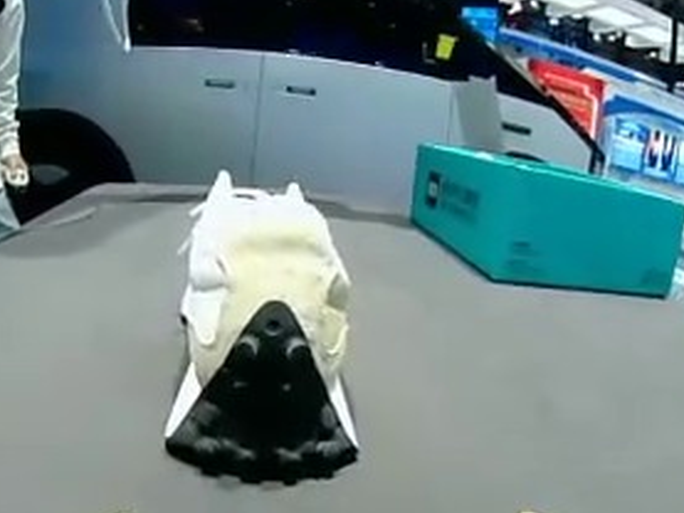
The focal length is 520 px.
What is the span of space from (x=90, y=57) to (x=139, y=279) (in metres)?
2.51

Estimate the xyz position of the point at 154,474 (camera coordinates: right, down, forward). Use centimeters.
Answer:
(-8.7, 9.8, 21.4)

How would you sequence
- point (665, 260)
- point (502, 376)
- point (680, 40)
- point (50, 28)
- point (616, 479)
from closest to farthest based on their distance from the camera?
1. point (616, 479)
2. point (502, 376)
3. point (665, 260)
4. point (50, 28)
5. point (680, 40)

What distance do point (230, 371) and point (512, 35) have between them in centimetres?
700.3

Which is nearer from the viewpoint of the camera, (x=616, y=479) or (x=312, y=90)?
(x=616, y=479)

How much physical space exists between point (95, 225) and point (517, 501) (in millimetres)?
651

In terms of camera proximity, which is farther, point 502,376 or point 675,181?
point 675,181

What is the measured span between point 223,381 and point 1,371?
0.609ft

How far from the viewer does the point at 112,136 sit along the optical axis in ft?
8.36

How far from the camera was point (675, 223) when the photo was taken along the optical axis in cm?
61.3

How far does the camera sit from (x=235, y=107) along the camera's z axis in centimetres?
264.6

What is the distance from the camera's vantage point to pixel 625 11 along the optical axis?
19.597ft

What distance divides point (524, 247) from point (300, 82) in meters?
2.32

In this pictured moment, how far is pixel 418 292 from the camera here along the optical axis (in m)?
0.53

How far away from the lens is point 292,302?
0.21 metres

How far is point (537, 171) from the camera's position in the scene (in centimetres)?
56.7

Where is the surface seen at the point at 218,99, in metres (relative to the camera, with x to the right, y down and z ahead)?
(-0.635, -0.839, 2.621)

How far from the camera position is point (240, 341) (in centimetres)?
19.9

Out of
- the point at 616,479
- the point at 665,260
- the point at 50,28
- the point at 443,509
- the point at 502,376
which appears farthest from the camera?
the point at 50,28

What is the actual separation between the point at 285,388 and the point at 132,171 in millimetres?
2698

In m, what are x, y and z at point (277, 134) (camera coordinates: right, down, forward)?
(-0.335, -0.657, 2.727)

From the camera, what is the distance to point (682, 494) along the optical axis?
8.85 inches

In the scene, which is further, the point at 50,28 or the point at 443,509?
the point at 50,28
